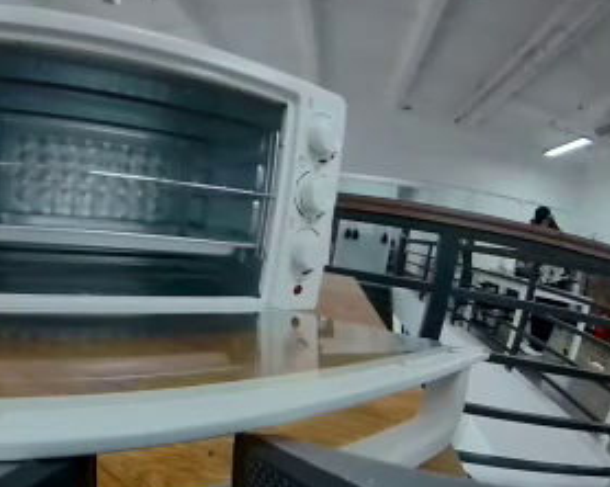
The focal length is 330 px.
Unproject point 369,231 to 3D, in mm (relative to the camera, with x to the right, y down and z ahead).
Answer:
(1309, -244, 7083)

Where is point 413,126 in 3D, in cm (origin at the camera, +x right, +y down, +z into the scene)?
(188.9, -194.7, 579.7)

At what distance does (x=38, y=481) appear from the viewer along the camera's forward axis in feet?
0.161

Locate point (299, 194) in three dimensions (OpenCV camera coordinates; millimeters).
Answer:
(-5, -53, 368)

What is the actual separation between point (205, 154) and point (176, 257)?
0.350 feet

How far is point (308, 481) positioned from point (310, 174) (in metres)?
0.327

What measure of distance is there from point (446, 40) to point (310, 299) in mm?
4857

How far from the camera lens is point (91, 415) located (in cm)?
7.4

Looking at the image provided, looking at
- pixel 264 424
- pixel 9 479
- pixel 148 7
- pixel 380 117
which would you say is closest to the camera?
pixel 9 479

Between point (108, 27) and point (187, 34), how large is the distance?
14.858 ft

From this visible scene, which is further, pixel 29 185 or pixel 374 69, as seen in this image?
pixel 374 69

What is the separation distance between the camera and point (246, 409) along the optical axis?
3.88 inches

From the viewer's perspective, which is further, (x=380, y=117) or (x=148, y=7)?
(x=380, y=117)

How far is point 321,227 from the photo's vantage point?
0.399 meters

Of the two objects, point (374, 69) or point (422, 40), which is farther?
point (374, 69)

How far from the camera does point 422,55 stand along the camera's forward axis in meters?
4.408

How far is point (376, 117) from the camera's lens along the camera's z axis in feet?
18.737

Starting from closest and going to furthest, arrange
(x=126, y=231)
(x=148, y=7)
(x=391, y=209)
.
(x=126, y=231) < (x=391, y=209) < (x=148, y=7)

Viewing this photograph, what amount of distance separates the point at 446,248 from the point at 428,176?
17.509 feet

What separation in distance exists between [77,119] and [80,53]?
5.6cm

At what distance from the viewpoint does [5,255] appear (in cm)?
19.1

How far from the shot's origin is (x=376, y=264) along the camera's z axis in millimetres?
6939

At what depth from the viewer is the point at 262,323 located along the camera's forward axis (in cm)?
27.3
